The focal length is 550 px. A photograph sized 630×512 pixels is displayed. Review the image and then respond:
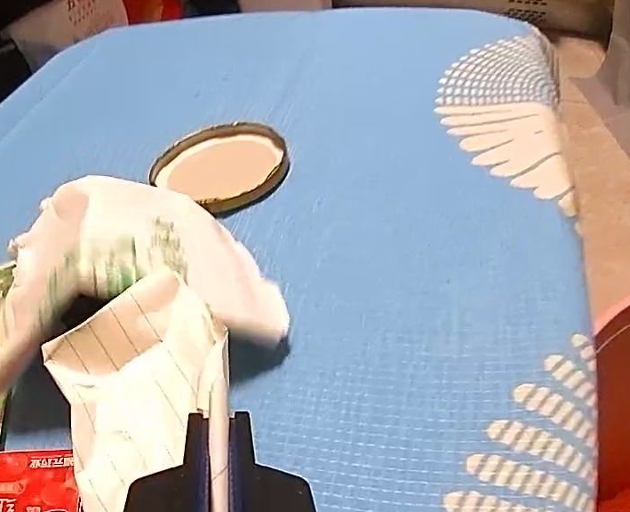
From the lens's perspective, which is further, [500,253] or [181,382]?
[500,253]

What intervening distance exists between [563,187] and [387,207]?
9.4cm

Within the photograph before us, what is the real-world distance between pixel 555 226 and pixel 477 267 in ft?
0.160

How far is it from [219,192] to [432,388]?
0.503 feet

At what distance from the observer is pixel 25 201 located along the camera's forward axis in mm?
309

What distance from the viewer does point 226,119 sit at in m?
0.347

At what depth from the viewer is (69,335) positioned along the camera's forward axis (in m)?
0.147

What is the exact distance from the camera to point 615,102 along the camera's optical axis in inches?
35.06

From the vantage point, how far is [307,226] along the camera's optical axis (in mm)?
263

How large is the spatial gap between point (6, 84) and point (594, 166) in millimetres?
848

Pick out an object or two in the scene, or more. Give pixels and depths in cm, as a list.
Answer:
- lined paper [142, 380]: 14.0 cm

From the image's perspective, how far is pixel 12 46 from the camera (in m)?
0.551

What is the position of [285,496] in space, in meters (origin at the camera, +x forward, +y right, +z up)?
(0.090, -0.004, -0.042)

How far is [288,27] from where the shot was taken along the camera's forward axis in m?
0.454

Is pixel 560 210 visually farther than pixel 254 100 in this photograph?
No

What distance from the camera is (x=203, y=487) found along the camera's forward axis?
90 mm

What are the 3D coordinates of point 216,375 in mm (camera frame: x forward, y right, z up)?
(132, -24, -30)

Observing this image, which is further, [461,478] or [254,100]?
[254,100]
